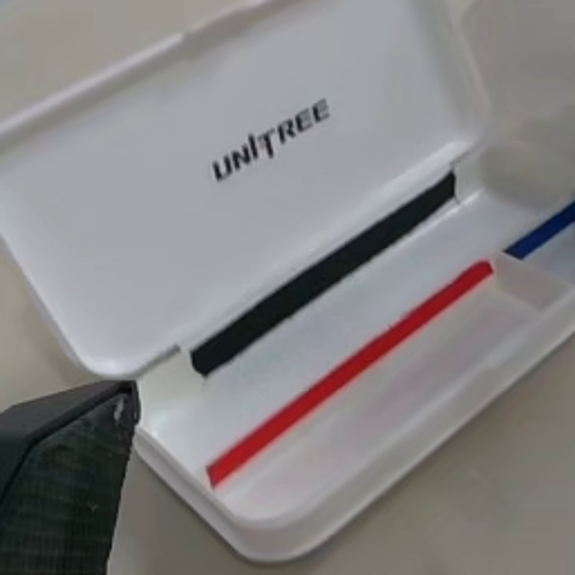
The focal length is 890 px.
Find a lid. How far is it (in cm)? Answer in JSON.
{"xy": [153, 198], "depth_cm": 28.2}
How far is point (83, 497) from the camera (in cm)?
8.5
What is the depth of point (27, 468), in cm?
7.2
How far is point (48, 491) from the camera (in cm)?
7.6
